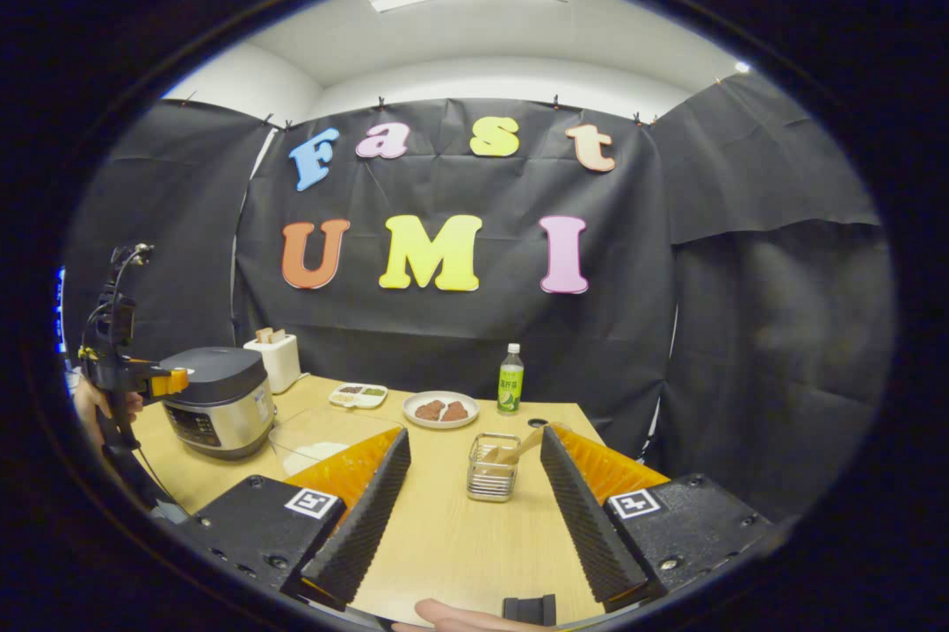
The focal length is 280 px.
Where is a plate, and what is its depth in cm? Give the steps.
Position in the image: (427, 396)
Edge pixels: (403, 409), (478, 409)
Size in pixels = 478 - 403 = 75 px
Actual size ≈ 20.1 cm
Depth = focal length · actual size / size in pixels = 280 · 20.1 / 75 = 75.0 cm
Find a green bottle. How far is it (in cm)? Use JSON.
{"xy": [510, 367], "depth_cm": 72.2}
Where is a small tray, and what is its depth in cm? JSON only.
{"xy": [353, 400], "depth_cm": 72.4}
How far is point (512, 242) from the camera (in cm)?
93.9
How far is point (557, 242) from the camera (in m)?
0.91
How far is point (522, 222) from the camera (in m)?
0.93
